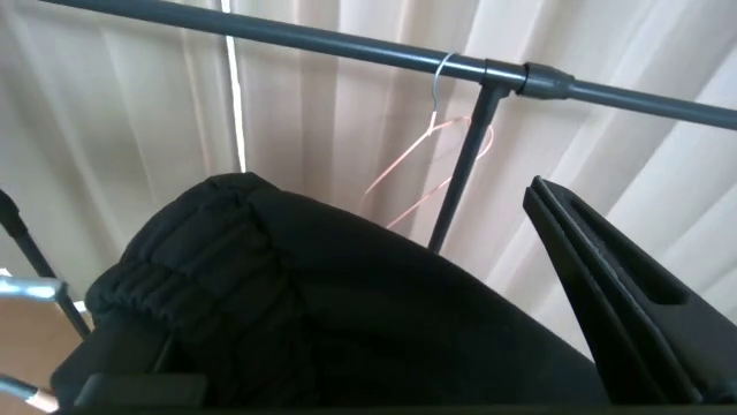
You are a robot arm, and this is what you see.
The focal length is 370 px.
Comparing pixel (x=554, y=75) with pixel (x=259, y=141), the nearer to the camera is pixel (x=554, y=75).
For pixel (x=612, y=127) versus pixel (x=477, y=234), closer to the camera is pixel (x=612, y=127).
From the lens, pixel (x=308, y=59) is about 64.5 cm away.
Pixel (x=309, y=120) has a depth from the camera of 73.4 cm.
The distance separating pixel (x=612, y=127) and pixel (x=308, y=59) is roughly 54.5 cm.
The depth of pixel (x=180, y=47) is 64.0 cm.
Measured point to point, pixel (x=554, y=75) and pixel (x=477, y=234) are 54.0 cm apart.
